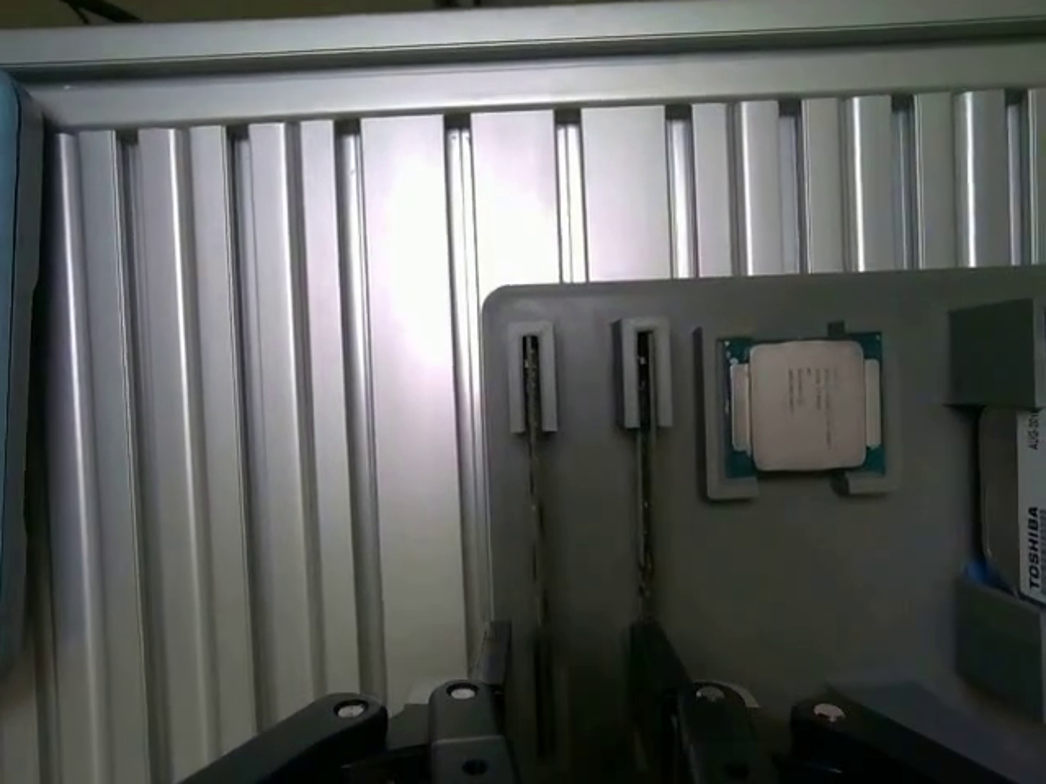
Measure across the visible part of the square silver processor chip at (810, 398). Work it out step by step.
True span ≈ 4.2 cm
Edge pixels: (808, 340), (814, 469)
Apparent span = sqrt((814 - 808)^2 + (469 - 340)^2) = 129 px
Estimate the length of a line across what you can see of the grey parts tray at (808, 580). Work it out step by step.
True span ≈ 16.9 cm
Edge pixels: (489, 536), (972, 517)
Apparent span = sqrt((972 - 489)^2 + (536 - 517)^2) = 483 px
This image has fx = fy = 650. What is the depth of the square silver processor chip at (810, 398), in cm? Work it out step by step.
Distance from the camera = focal length * true span / apparent span = 650 * 4.2 / 129 = 21.2 cm
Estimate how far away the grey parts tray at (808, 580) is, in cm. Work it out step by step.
Distance from the camera = focal length * true span / apparent span = 650 * 16.9 / 483 = 22.7 cm
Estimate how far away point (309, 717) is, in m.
0.09
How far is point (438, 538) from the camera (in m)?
0.23
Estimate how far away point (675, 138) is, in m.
0.23
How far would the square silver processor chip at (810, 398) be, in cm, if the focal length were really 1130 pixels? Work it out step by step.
Distance from the camera = focal length * true span / apparent span = 1130 * 4.2 / 129 = 36.8 cm
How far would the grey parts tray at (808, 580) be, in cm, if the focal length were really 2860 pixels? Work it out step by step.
Distance from the camera = focal length * true span / apparent span = 2860 * 16.9 / 483 = 100.1 cm
